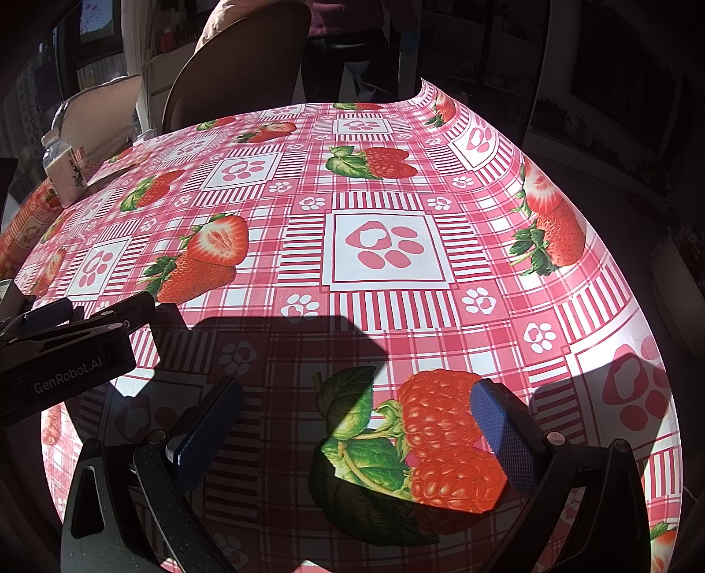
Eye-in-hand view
Q1. How far would I have to move to get from point (x=157, y=199) to point (x=271, y=252) in a straight line in mm? Answer in a sentence.
A1. The real-world distance between point (x=157, y=199) and point (x=271, y=252) is approximately 198 millimetres.

Q2. How far would I have to move to get from point (x=272, y=460) to point (x=306, y=409) in a straight line in mm? Answer in a sentence.
A2. The real-world distance between point (x=272, y=460) and point (x=306, y=409) is approximately 31 millimetres.

Q3. How far would I have to move to get from point (x=572, y=406) to point (x=328, y=280) in a straight line in mm? Answer in a sentence.
A3. The real-world distance between point (x=572, y=406) and point (x=328, y=280) is approximately 165 millimetres.

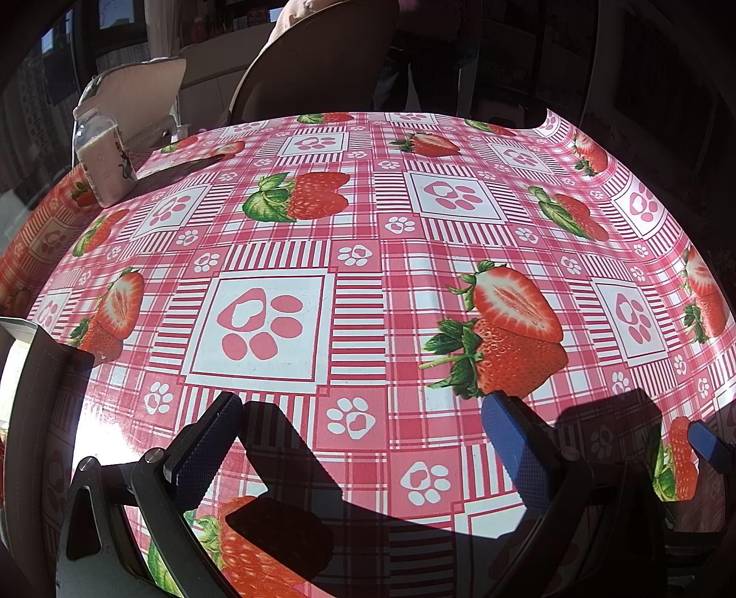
Q4. How far would I have to move to get from point (x=482, y=457) to point (x=296, y=137) in a straight line in mm? Answer in a sentence.
A4. The real-world distance between point (x=482, y=457) and point (x=296, y=137) is approximately 397 millimetres.

Q5. How far would I have to move to get from point (x=491, y=261) to point (x=520, y=103) in a straight line in mm? Answer in a sentence.
A5. The real-world distance between point (x=491, y=261) and point (x=520, y=103) is approximately 1764 millimetres.

Q6. How far would I have to move to get from point (x=160, y=276) to point (x=433, y=311) in a straight line in mm? Answer in a sentence.
A6. The real-world distance between point (x=160, y=276) and point (x=433, y=311) is approximately 190 millimetres.

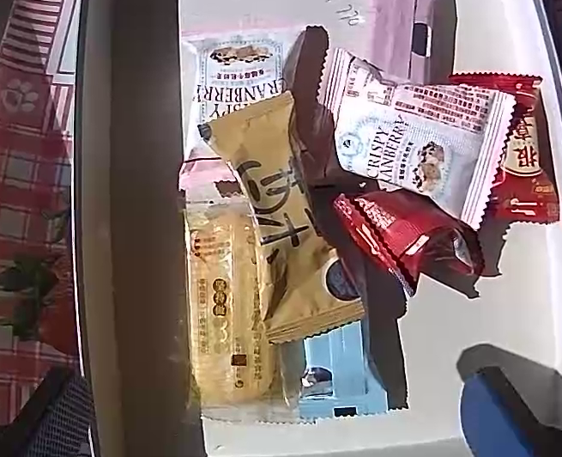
Q7. How far would I have to move to get from point (x=502, y=359) to point (x=191, y=179) in a straight line in mm? Answer in a sentence.
A7. The real-world distance between point (x=502, y=359) and point (x=191, y=179) is approximately 148 millimetres.

Q8. How far would I have to move to get from point (x=159, y=323) to point (x=118, y=132) in a straight line in mm? Answer in a sentence.
A8. The real-world distance between point (x=159, y=323) and point (x=118, y=132) is approximately 84 millimetres.

Q9. How far would I have to move to get from point (x=364, y=320) to point (x=561, y=386) in a straight line in mm? Answer in a sentence.
A9. The real-world distance between point (x=364, y=320) and point (x=561, y=386) is approximately 95 millimetres.

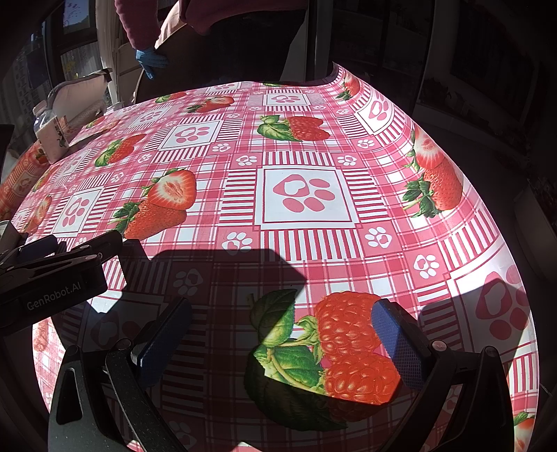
Q10. How far would I have to move to get from point (x=311, y=172) to point (x=224, y=384) in a straight line in mm? Answer in a sentence.
A10. The real-world distance between point (x=311, y=172) and point (x=224, y=384) is approximately 190 millimetres.

Q11. How far would I have to move to get from point (x=227, y=323) to point (x=436, y=110) in a straight line in mm? Answer in a sentence.
A11. The real-world distance between point (x=227, y=323) and point (x=436, y=110) is approximately 2596 millimetres.

Q12. How far would I have to move to get from point (x=244, y=306) to point (x=421, y=116) in a straight line in mm? Answer in a sentence.
A12. The real-world distance between point (x=244, y=306) and point (x=421, y=116) is approximately 2467 millimetres.

